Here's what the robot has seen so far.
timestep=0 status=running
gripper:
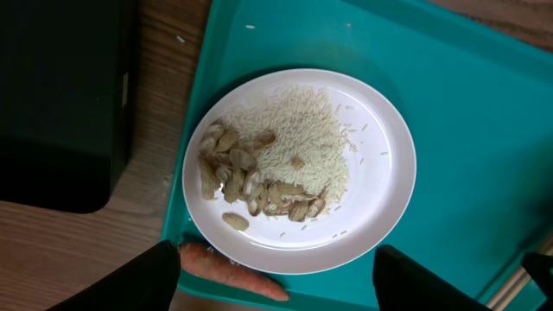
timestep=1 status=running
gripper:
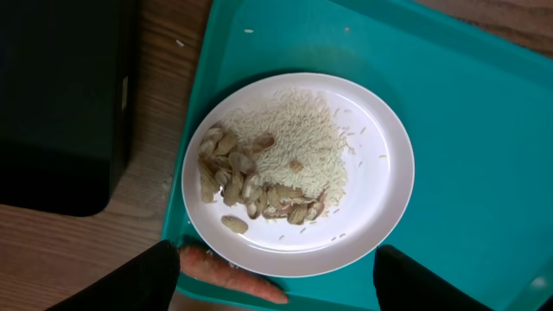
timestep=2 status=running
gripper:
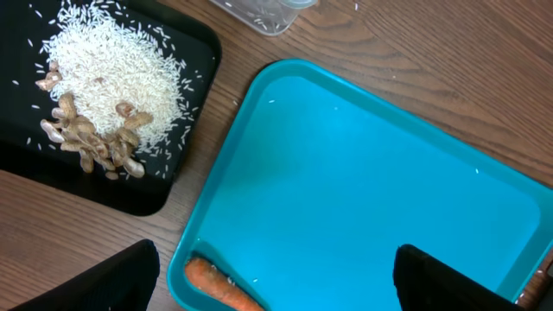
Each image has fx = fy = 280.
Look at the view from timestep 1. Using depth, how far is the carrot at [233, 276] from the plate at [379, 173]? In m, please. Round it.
0.17

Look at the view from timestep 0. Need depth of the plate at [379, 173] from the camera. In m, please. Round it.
0.24

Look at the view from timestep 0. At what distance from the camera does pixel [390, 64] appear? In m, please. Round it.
0.21

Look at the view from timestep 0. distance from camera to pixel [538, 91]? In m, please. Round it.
0.22

